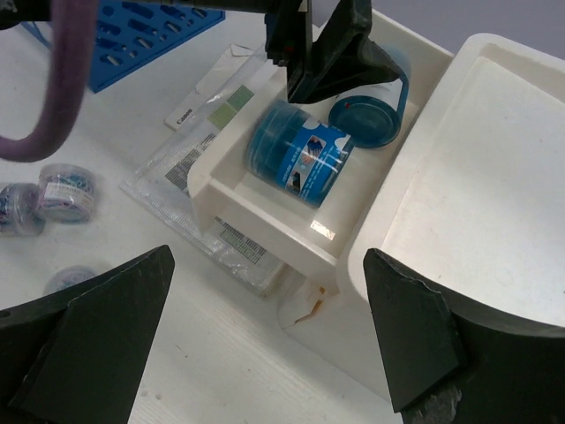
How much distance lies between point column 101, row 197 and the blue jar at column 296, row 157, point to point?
Straight line: 30.4 centimetres.
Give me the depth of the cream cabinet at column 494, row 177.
Roughly 25.1 centimetres from the viewpoint.
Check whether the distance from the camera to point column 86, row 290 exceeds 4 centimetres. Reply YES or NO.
YES
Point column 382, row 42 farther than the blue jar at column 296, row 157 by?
About 8.2 centimetres further away.
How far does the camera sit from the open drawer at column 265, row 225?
It's 22.9 centimetres away.
